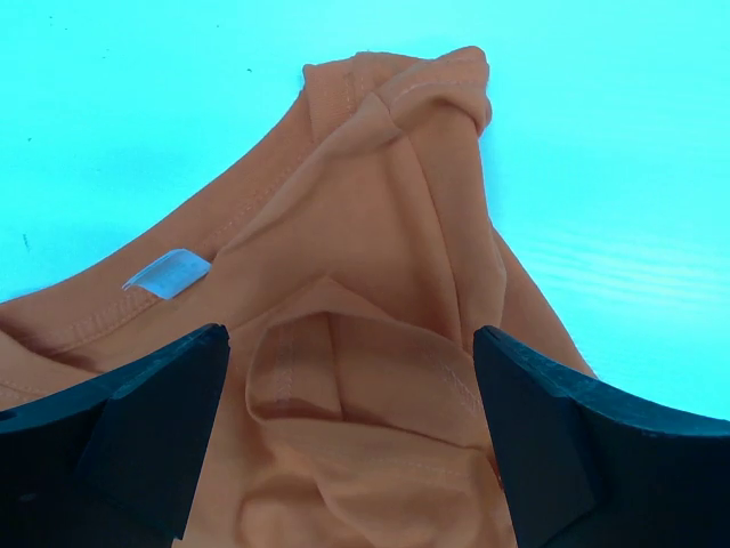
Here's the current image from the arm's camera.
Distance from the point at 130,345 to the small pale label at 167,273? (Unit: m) ~0.038 metres
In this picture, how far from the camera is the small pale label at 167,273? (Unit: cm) I'd say 18.4 centimetres.
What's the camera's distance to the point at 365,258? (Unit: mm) Roughly 180 millimetres.
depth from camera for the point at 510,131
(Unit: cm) About 17.6 centimetres from the camera.
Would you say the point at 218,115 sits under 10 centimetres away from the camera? No.
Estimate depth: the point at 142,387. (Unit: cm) The camera is 9.2 centimetres from the point at 142,387.
